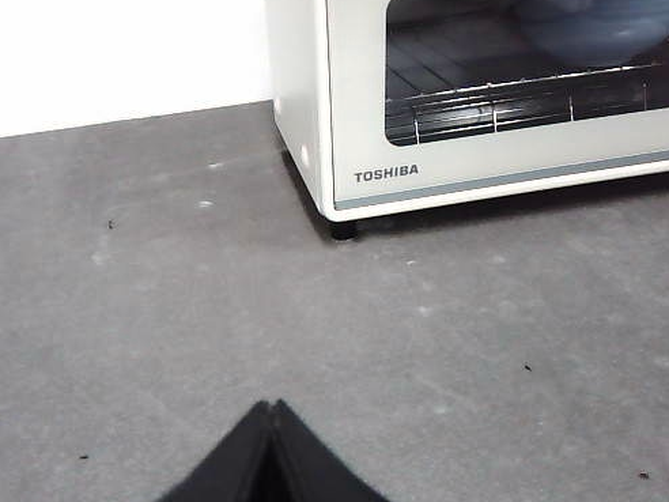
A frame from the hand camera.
Horizontally, the bowl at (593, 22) is offset from the gripper to the right.
For the fingertips to be even with the bowl, the arm must advance 295 millimeters.
